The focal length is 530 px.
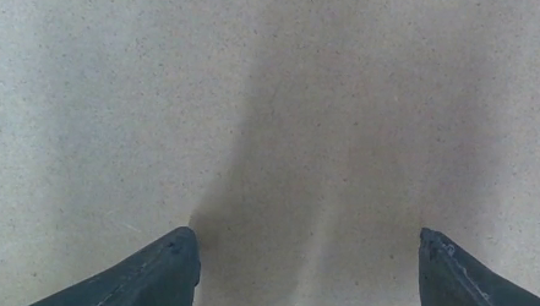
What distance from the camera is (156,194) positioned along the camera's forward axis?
0.153m

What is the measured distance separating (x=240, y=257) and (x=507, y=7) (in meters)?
0.102

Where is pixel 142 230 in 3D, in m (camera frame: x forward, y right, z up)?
(0.156, -0.036, -0.023)

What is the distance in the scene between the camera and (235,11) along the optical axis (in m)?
0.141

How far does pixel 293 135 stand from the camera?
0.147m

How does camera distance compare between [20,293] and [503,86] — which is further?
[20,293]

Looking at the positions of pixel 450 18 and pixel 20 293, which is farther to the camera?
pixel 20 293

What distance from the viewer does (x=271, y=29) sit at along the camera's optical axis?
141 mm

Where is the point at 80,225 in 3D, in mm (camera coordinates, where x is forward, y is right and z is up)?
(157, -54, -21)

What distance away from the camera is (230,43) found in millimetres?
143

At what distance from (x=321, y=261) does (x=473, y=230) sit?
46mm

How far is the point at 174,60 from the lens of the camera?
0.145 metres

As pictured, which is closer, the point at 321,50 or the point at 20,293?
the point at 321,50

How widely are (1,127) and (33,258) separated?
39 millimetres

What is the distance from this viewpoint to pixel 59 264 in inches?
6.30

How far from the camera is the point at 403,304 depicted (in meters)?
0.157

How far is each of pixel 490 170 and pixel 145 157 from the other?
9.8 centimetres

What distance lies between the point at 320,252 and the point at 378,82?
53 millimetres

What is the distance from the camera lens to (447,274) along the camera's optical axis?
106 millimetres

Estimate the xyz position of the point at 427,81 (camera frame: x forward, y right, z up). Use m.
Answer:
(0.142, 0.044, 0.020)

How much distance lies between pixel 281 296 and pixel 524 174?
8.1 cm
